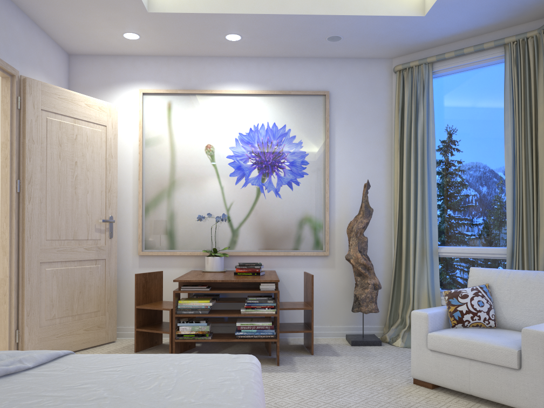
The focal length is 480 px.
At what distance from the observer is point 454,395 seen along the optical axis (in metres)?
2.68

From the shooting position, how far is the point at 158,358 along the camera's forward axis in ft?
5.02

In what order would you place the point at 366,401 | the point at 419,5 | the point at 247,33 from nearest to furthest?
the point at 366,401
the point at 419,5
the point at 247,33

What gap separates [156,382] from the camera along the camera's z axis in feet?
4.13

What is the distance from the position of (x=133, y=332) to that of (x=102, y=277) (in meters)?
0.60

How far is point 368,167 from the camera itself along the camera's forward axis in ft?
14.1

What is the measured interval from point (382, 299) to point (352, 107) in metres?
1.75

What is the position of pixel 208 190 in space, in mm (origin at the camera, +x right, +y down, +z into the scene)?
(-566, -121, 4246)

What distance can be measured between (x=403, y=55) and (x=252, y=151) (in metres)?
1.58

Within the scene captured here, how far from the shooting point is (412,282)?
13.1 feet

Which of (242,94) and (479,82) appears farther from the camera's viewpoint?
(242,94)

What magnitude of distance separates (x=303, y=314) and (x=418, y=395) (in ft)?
5.35

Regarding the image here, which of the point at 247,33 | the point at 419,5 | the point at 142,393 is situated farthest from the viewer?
the point at 247,33

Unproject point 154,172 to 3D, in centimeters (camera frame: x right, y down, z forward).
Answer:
(-104, -28, 424)

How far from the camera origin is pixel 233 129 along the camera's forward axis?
4.28 metres

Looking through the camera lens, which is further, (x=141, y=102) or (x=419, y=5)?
(x=141, y=102)

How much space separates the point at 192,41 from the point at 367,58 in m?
1.55

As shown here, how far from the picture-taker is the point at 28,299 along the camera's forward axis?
332 centimetres

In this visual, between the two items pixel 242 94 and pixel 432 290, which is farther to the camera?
pixel 242 94

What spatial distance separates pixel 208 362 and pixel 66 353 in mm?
493

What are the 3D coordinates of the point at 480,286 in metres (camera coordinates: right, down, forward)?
(1.30, 0.51, 2.95)

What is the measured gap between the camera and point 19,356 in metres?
1.44

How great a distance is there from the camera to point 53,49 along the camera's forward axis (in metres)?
3.99
